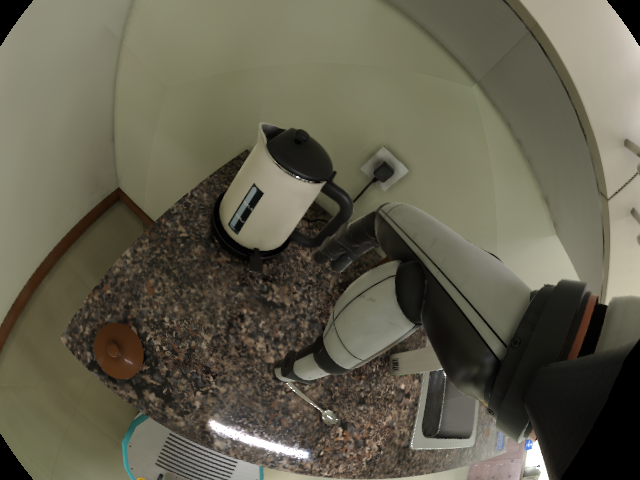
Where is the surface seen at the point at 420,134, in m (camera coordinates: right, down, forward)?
(0.217, -0.228, 0.417)

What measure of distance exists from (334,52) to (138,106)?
2.502 ft

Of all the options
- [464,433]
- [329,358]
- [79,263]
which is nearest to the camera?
[329,358]

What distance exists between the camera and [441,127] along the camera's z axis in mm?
389

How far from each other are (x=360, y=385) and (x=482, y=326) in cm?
46.7

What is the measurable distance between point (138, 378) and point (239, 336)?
0.627 ft

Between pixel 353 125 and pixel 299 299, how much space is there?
39.5 centimetres

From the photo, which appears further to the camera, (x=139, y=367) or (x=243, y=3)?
(x=243, y=3)

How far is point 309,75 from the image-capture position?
0.400 metres

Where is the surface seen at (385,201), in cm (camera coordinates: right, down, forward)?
(16.9, -9.9, 56.0)

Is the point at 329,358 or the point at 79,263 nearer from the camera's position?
the point at 329,358

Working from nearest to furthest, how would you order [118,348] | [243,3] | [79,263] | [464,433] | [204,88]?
[118,348], [243,3], [204,88], [464,433], [79,263]

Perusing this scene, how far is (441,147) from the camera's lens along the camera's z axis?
16.45 inches

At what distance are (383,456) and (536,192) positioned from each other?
74.7 cm

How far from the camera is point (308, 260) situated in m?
0.514

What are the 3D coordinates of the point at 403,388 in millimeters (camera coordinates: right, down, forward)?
(222, 394, 480)

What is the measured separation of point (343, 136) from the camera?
0.480 metres

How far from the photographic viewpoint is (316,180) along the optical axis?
306 mm

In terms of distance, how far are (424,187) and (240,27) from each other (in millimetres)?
599

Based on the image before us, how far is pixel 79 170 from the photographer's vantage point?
0.579 metres

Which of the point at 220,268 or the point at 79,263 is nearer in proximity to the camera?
the point at 220,268

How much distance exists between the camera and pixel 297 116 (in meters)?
0.476

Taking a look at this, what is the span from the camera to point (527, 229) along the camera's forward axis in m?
0.442
